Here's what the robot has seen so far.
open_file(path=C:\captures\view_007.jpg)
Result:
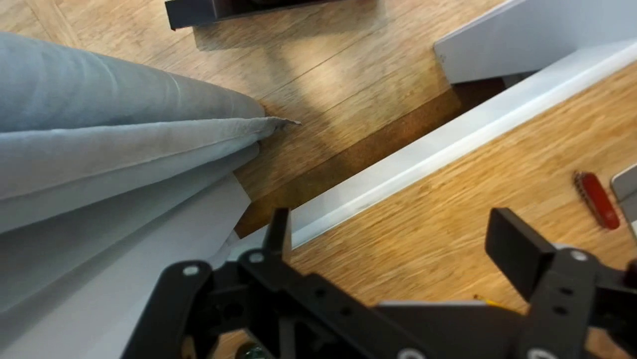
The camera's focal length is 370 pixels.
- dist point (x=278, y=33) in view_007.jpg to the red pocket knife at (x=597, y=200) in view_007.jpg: 1165 millimeters.
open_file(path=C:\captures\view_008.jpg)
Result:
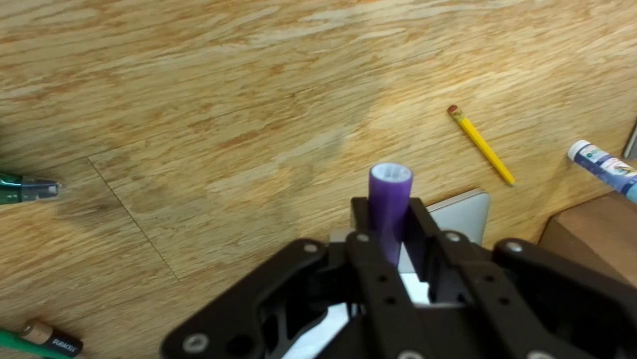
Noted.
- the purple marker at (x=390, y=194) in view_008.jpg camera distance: 155 millimeters.
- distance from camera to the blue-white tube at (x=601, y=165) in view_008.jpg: 345 millimeters.
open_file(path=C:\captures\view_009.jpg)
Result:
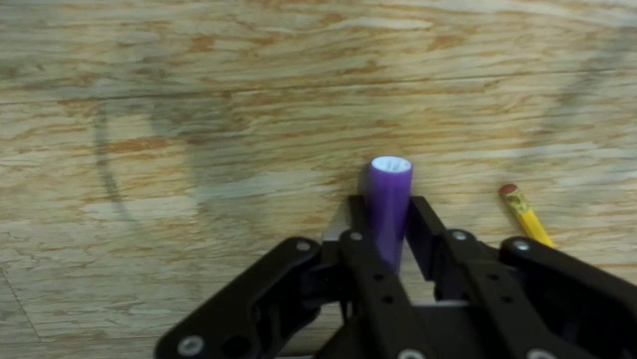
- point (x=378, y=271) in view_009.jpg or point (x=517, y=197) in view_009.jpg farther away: Point (x=517, y=197) in view_009.jpg.
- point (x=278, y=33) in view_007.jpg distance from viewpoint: 1346 millimeters.
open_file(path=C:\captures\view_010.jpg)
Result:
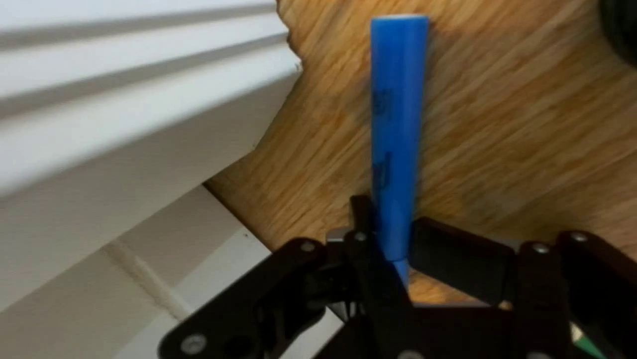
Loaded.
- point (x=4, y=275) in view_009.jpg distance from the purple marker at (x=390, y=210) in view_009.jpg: 201 millimeters.
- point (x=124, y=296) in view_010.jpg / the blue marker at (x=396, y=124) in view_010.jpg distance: 141 millimeters.
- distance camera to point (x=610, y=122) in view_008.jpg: 363 millimeters.
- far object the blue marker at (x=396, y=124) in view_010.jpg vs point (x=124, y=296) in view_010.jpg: Point (x=124, y=296) in view_010.jpg.
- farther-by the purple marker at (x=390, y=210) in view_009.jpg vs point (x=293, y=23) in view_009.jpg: 22 millimeters.
